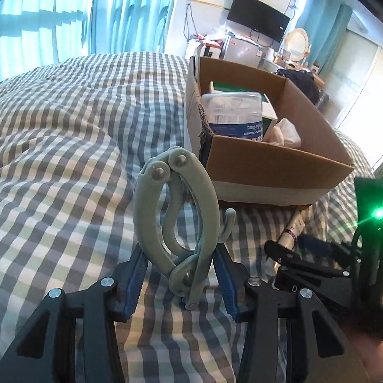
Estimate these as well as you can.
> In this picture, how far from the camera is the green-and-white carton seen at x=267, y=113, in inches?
8.0
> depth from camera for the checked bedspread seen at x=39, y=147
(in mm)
140
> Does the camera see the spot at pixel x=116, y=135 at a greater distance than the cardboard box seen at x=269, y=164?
yes
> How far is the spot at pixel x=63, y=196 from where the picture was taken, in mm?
120
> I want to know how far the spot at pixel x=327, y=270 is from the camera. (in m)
0.106
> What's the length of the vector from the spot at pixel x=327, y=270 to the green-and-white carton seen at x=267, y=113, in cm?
19.0
